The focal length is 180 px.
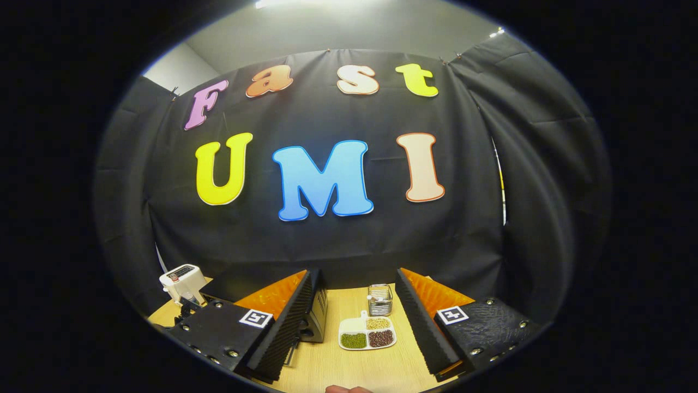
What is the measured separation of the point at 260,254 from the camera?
1.911 feet

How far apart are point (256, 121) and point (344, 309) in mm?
854

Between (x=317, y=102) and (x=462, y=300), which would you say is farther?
(x=317, y=102)

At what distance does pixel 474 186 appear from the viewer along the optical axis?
59.3 centimetres

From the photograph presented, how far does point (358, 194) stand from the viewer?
0.59 m

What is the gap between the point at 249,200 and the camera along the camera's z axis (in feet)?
1.87

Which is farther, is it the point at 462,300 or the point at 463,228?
the point at 463,228

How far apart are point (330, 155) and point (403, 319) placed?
65.6 cm

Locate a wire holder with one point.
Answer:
[380,299]

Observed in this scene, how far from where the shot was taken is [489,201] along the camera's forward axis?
59.1 centimetres

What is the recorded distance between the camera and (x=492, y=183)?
587mm

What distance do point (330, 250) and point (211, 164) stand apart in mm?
623

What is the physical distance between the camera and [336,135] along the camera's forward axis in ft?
1.90

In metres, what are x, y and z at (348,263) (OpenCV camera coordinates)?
(-0.004, 0.266, 0.607)

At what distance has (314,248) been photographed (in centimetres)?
59.6

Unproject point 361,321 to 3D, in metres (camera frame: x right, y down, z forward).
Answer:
(0.034, 0.409, 0.400)

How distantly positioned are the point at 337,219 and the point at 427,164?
1.320ft

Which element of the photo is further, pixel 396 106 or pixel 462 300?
pixel 396 106
